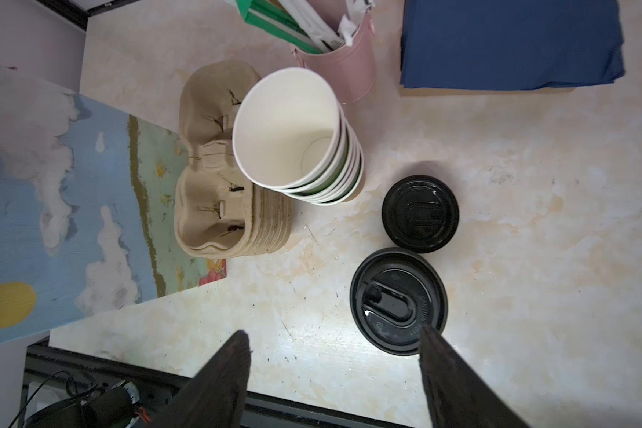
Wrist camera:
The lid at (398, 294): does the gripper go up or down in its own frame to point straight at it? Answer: down
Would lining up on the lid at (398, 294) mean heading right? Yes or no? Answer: Yes
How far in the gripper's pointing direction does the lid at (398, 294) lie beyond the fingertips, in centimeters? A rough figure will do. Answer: 10
